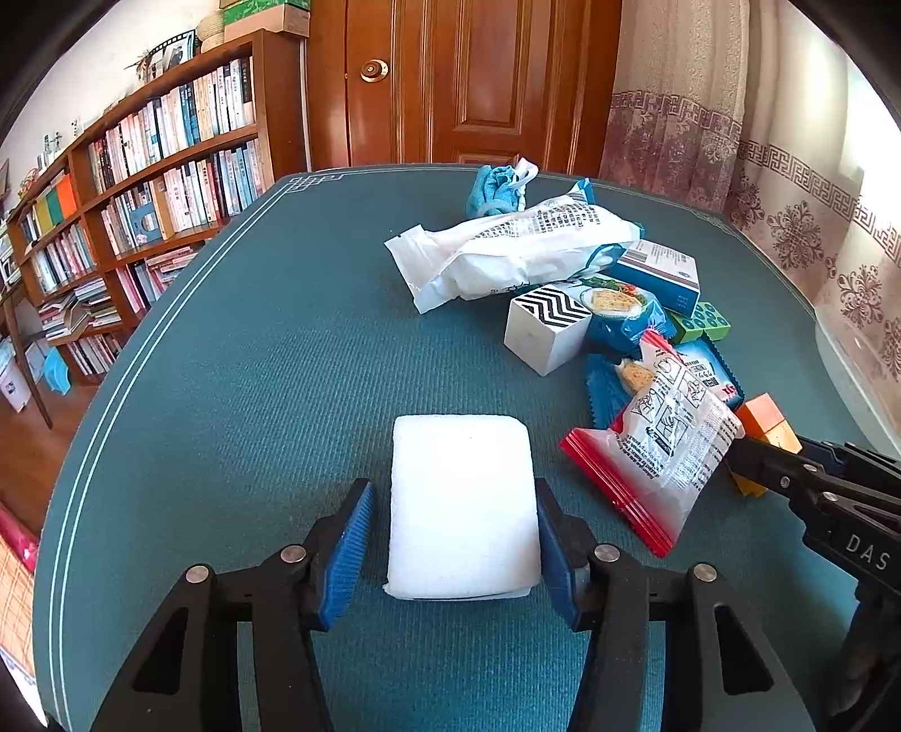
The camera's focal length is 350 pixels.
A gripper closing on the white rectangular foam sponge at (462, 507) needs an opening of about 1.8 inches.
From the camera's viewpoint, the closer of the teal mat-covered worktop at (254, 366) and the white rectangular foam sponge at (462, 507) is the white rectangular foam sponge.
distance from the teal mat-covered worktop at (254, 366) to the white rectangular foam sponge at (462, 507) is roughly 5.6 inches
